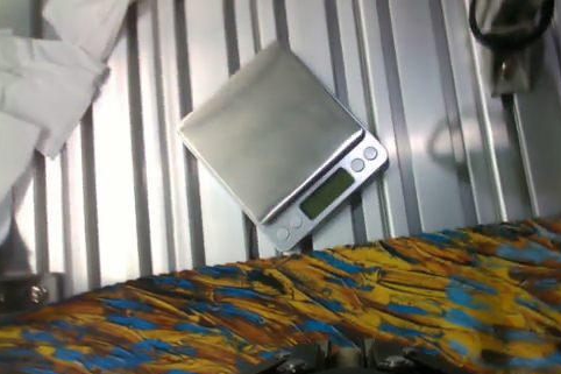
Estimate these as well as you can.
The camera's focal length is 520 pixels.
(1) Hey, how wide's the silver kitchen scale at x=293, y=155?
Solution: The silver kitchen scale at x=293, y=155 measures 12.1 centimetres across.
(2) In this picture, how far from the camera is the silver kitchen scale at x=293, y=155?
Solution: Along the camera's viewing axis, the silver kitchen scale at x=293, y=155 is 37.0 centimetres out.
